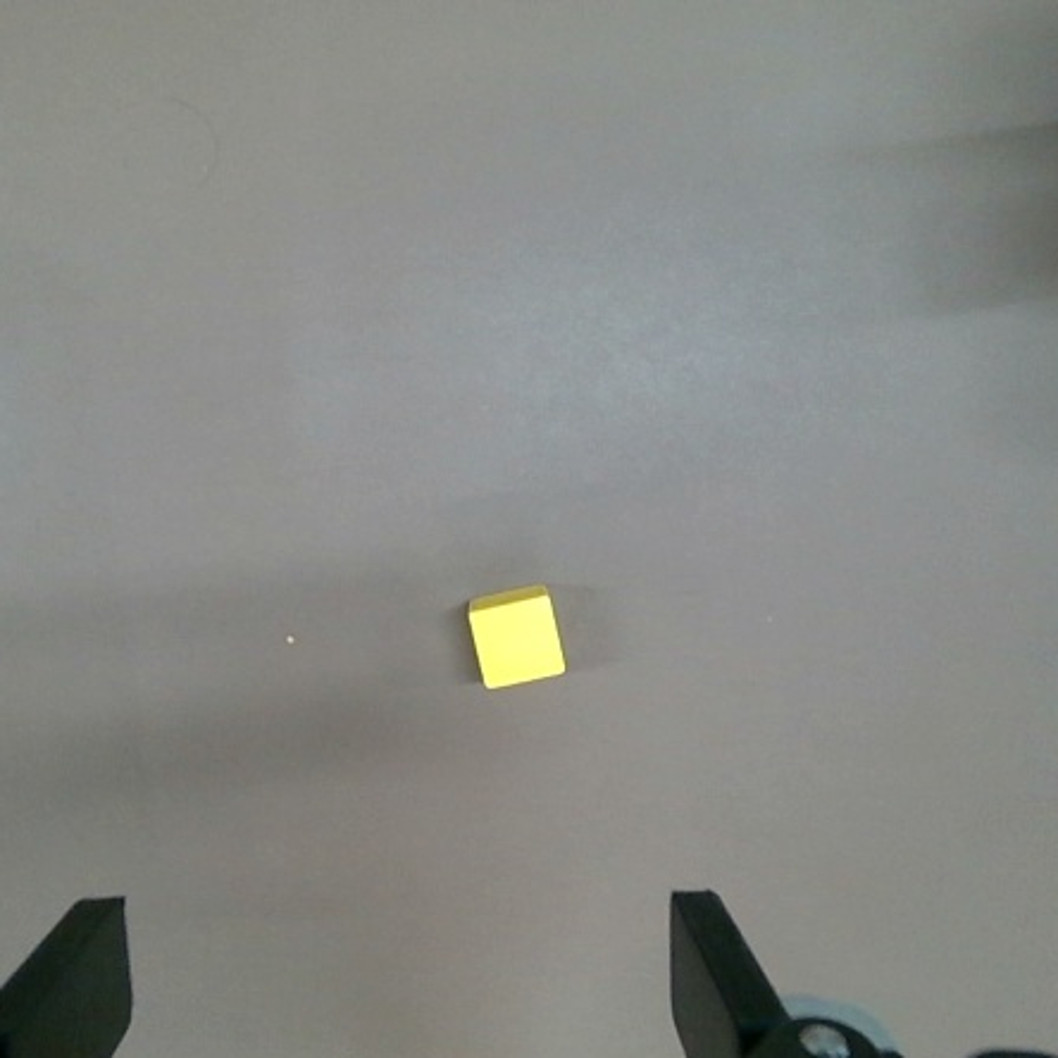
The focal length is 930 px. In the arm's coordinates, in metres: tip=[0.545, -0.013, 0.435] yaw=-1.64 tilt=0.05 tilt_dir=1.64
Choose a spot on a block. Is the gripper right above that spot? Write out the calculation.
Block: at (515, 632)
Spot straight below the gripper: (474, 584)
Offset right in the picture ≈ 0.026 m
Offset up in the picture ≈ -0.023 m
Picture right, in the arm's axes = (cos(yaw), sin(yaw)) = (cos(-1.64), sin(-1.64)) = (-0.069, -0.998)
Picture up, in the arm's axes = (-sin(yaw), cos(yaw)) = (0.998, -0.069)
Move = offset right × picture right + offset up × picture up = 0.026 × (-0.069, -0.998) + (-0.023) × (0.998, -0.069) = (-0.025, -0.024) m
Target = tip + move = (0.545, -0.013) + (-0.025, -0.024) = (0.520, -0.037) m
Distance to move = √((-0.025)² + (-0.024)²) = 0.035 m
Lined up (within 0.02 m)? 0.035 ≥ 0.02, so no
